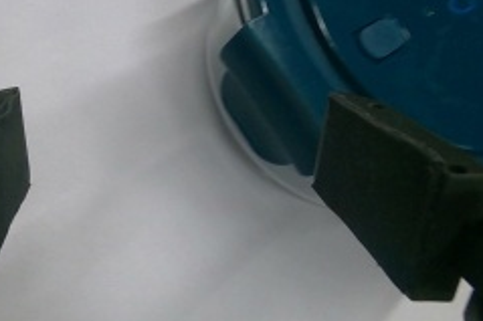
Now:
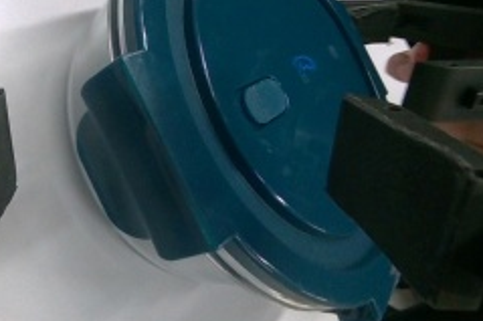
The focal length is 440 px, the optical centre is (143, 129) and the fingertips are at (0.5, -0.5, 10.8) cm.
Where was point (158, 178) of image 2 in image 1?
[291, 113]
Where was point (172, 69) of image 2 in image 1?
[290, 25]
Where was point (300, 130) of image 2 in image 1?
[421, 59]
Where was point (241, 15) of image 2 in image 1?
out of view
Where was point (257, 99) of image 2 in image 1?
[373, 38]
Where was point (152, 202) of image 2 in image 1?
[290, 135]
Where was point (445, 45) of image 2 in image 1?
out of view
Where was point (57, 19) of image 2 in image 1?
[189, 6]
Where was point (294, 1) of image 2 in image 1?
out of view
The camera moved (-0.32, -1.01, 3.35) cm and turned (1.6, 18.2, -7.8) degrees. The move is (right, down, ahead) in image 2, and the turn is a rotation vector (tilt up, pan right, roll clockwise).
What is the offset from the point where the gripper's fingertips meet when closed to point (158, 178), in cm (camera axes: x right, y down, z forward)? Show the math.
Same point in image 1: (291, 113)
Lens distortion: small
Without the rotation = (291, 113) rotated by (-1.6, -18.2, 7.8) degrees = (146, 136)
Disparity in y = 136 - 178 = -42 px
Pixels from centre = 136 - 129 = 7 px
Depth = (focal length × move down - pixels from centre × move ahead) / disparity = (440 × (-1.01) - 7 × 3.35) / (-42) = (-444.4 - 23.45) / (-42) = -467.85 / (-42) = 11.1 cm
Right of the camera = (x - centre x) × depth / focal length = (158 - 143) × 11.1 / 440 = 0.4 cm
Down from the camera = (y - centre y) × depth / focal length = (178 - 129) × 11.1 / 440 = 1.2 cm
From the fingertips = (right, down, depth) - fingertips = (0.4, 1.2, 11.1) - (0.5, -0.5, 10.8) = (-0.1, 1.7, 0.3) cm
Between the fingers? maybe
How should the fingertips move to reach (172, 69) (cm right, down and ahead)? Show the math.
Same point in image 1: (290, 25)
Lens distortion: small
Without the rotation = (290, 25) rotated by (-1.6, -18.2, 7.8) degrees = (156, 54)
Disparity in x = 156 - 172 = -16 px
Pixels from centre = 156 - 143 = 13 px
Depth = (focal length × move right - pixels from centre × move ahead) / disparity = (440 × (-0.32) - 13 × 3.35) / (-16) = (-140.8 - 43.55) / (-16) = -184.35 / (-16) = 11.5 cm
Right of the camera = (x - centre x) × depth / focal length = (172 - 143) × 11.5 / 440 = 0.8 cm
Down from the camera = (y - centre y) × depth / focal length = (69 - 129) × 11.5 / 440 = -1.6 cm
From the fingertips = (right, down, depth) - fingertips = (0.8, -1.6, 11.5) - (0.5, -0.5, 10.8) = (0.3, -1.1, 0.7) cm
Between the fingers? maybe
